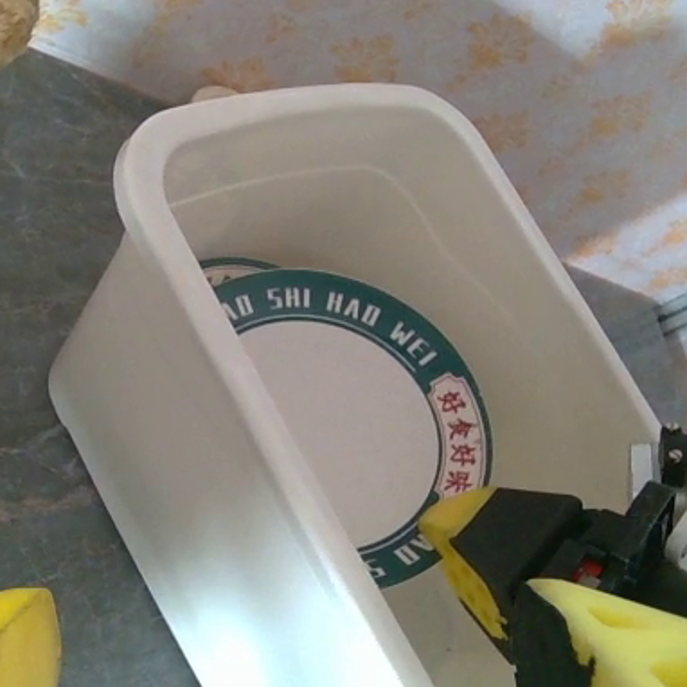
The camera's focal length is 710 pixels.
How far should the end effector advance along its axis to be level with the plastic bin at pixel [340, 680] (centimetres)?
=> Something like 10.7 cm.
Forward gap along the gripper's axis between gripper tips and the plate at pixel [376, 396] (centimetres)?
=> About 26.6 cm, forward only.
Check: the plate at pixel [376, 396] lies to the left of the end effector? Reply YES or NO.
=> NO
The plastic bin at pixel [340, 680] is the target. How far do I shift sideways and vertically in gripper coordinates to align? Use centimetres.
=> Shift 2.0 cm right and 14.1 cm down.
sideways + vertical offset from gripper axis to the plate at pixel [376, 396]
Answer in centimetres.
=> It's 4.8 cm right and 11.3 cm down in the gripper's frame.
